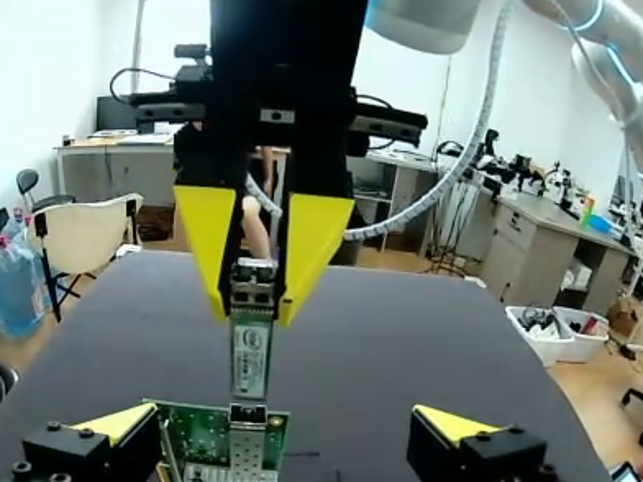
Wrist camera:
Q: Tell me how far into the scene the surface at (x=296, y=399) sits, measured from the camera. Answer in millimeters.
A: 320 millimeters
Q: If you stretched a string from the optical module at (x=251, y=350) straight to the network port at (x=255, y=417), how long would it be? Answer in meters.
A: 0.037 meters
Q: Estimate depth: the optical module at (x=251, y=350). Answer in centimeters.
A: 10.8 centimeters
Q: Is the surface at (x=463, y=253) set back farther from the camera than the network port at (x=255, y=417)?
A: yes
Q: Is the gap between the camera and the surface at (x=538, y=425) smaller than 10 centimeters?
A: no
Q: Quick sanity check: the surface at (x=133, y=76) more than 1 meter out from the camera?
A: yes
